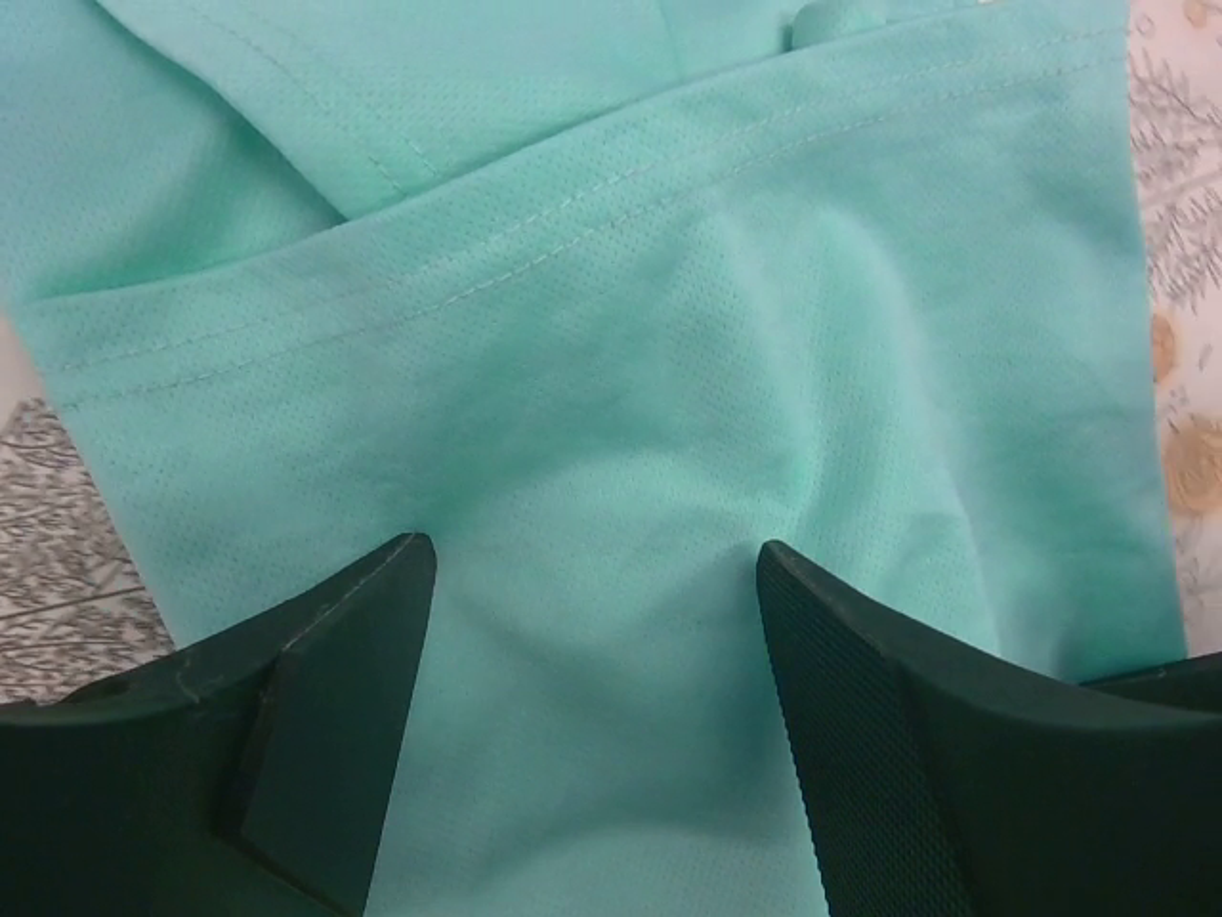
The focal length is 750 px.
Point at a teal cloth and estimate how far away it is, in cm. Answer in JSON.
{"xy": [673, 295], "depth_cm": 14.8}
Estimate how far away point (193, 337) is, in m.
0.13
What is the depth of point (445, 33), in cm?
14.4
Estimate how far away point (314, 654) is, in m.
0.09
